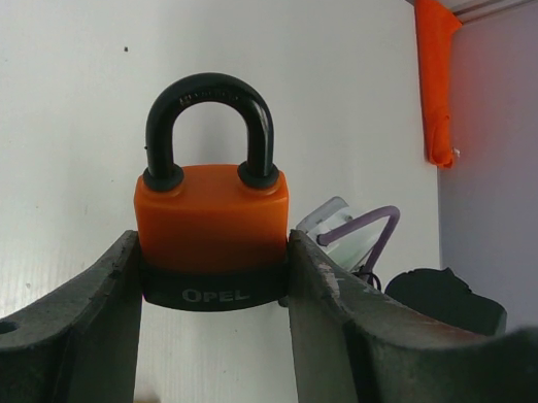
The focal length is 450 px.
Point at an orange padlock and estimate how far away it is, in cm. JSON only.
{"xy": [211, 208], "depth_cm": 11.5}
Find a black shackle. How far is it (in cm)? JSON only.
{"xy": [208, 87], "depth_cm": 10.2}
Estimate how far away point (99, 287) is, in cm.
9.7
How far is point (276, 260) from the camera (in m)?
0.126
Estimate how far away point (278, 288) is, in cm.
13.0
